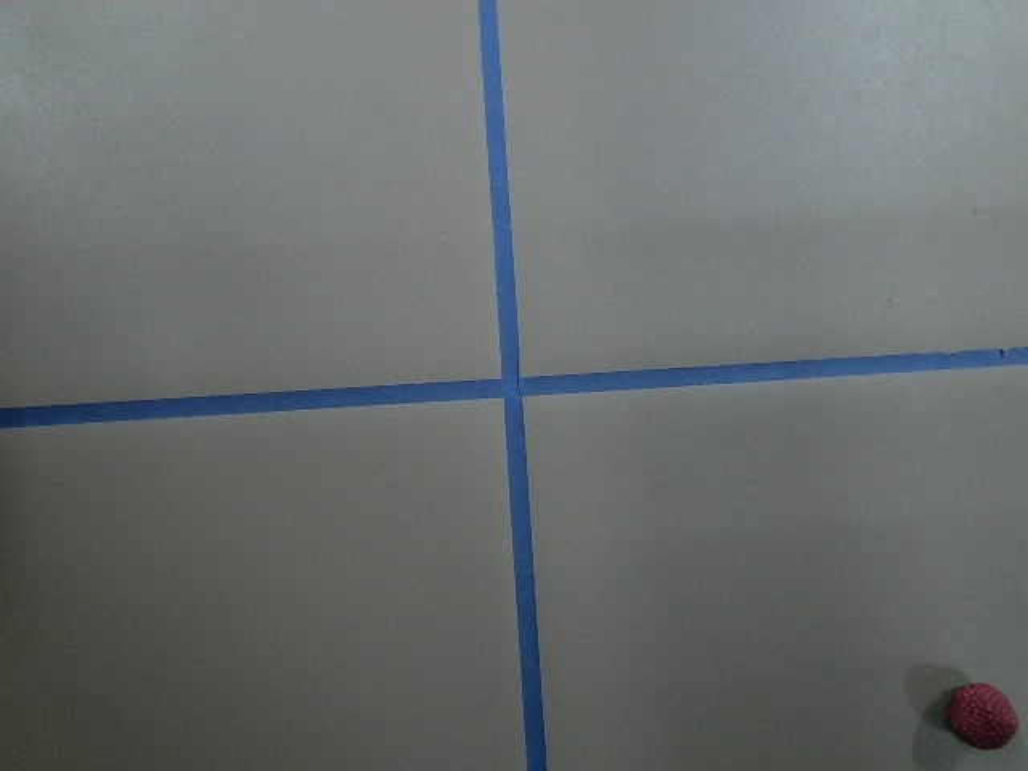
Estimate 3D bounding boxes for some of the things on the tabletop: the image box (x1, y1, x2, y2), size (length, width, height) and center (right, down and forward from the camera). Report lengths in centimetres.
1. red raspberry: [946, 683, 1018, 750], [3.0, 2.6, 2.6], [23.1, 16.4, 37.2] cm

